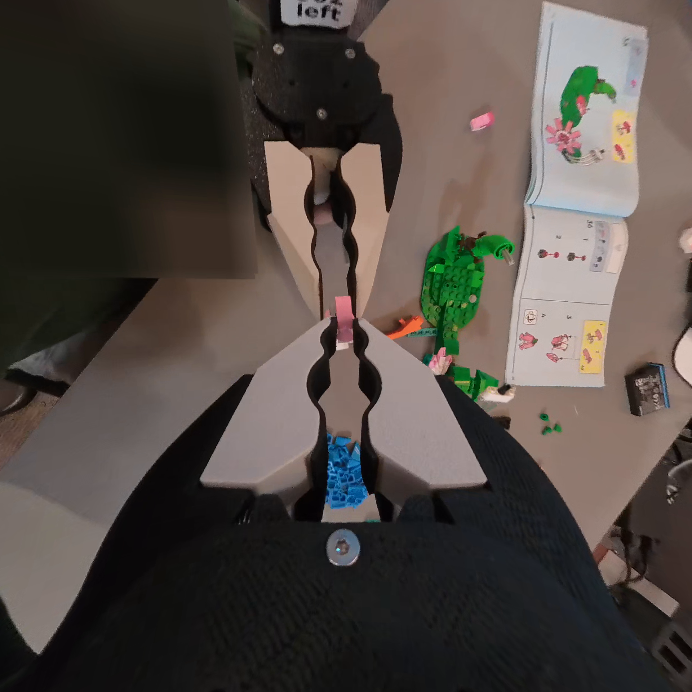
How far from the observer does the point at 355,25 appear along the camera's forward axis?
0.26m

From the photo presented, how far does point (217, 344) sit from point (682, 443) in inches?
24.47

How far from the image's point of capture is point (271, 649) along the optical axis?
4.0 centimetres

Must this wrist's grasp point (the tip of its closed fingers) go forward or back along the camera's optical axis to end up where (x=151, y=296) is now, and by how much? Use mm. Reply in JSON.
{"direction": "forward", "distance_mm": 102}

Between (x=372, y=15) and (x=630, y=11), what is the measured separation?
27.8 cm

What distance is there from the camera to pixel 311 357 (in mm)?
104

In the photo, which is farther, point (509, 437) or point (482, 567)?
point (509, 437)

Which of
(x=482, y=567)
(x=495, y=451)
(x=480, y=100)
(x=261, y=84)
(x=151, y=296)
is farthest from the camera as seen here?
(x=480, y=100)

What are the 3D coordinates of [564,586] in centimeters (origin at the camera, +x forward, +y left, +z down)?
(4.8, -3.6, 4.0)

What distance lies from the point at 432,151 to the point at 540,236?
0.466ft

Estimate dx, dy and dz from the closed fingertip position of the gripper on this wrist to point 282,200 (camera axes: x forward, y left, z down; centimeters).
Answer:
(0.4, 3.4, -6.5)

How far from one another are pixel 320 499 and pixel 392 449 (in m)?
0.26

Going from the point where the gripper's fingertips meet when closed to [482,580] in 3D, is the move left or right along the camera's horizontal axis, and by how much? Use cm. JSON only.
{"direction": "right", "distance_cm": 2.2}

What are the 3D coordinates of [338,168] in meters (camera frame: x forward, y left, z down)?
(0.163, 0.004, -0.100)

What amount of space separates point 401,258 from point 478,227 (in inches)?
3.55

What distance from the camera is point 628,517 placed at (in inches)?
14.71

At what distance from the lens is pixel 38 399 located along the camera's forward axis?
862 millimetres

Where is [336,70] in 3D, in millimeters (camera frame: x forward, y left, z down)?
(164, 5, -155)

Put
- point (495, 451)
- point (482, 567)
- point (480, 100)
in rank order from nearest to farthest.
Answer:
point (482, 567), point (495, 451), point (480, 100)

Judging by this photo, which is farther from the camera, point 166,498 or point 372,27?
point 372,27

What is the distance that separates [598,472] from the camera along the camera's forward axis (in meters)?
0.35

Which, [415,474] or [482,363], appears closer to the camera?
[415,474]

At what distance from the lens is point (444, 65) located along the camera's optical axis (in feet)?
0.92

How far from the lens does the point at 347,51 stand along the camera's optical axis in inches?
6.54

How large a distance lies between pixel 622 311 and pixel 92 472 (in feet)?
1.89

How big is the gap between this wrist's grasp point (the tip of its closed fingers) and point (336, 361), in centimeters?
13.9

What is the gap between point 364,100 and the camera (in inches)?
6.51
